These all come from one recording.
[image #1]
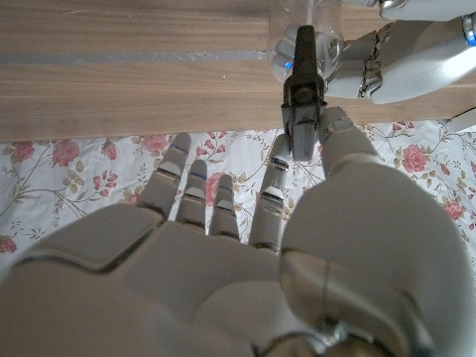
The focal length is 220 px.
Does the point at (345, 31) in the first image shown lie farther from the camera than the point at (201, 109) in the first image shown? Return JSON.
{"estimate": false}
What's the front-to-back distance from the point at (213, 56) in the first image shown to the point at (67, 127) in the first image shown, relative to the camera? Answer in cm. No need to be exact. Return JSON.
{"estimate_cm": 16}
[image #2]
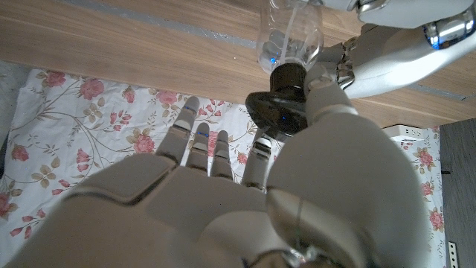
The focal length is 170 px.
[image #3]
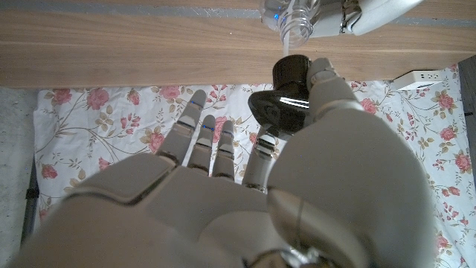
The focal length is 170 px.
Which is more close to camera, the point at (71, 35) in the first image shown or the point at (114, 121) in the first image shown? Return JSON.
{"estimate": "point at (71, 35) in the first image shown"}
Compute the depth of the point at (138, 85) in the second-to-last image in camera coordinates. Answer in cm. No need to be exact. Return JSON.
{"estimate_cm": 51}
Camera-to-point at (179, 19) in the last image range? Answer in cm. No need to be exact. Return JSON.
{"estimate_cm": 31}
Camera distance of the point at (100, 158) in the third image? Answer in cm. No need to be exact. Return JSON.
{"estimate_cm": 47}
